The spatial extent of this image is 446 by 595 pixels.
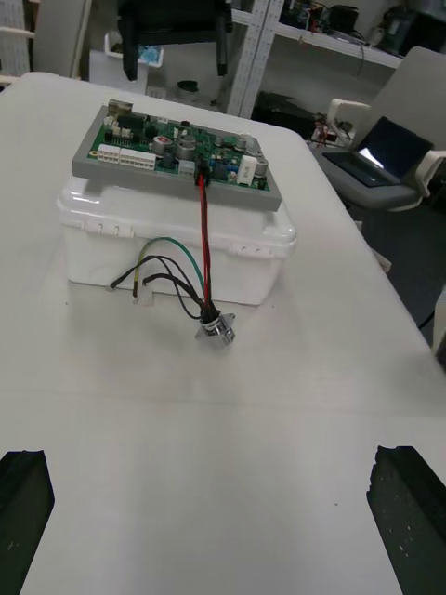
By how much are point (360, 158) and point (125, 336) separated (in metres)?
1.78

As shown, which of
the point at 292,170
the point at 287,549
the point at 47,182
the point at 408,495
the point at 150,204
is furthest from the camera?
the point at 292,170

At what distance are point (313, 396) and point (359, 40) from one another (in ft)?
9.15

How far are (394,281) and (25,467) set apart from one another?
2.11 meters

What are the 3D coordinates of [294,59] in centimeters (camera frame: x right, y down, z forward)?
(53.4, -170.3, 259.8)

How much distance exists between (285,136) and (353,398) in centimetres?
84.6

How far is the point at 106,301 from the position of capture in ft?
1.32

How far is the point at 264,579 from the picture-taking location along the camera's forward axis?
248 millimetres

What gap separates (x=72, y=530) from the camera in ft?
0.80

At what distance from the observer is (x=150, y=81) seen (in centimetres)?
283.9

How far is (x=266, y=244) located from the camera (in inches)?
14.92

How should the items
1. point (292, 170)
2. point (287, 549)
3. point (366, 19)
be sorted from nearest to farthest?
1. point (287, 549)
2. point (292, 170)
3. point (366, 19)

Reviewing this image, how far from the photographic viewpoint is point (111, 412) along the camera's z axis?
12.28 inches

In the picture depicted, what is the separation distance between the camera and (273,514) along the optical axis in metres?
0.28

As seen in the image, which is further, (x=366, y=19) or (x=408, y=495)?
(x=366, y=19)

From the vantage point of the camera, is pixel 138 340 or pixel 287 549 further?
pixel 138 340

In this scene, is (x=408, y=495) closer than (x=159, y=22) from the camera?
Yes

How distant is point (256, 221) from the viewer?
1.218ft

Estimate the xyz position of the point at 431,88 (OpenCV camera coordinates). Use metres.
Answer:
(0.946, -0.928, 1.610)

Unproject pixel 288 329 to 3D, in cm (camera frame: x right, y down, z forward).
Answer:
(8.3, 4.0, 44.0)

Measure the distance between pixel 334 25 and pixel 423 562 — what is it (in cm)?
313.0

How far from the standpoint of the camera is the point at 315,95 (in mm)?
2777

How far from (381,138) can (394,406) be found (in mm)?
1725
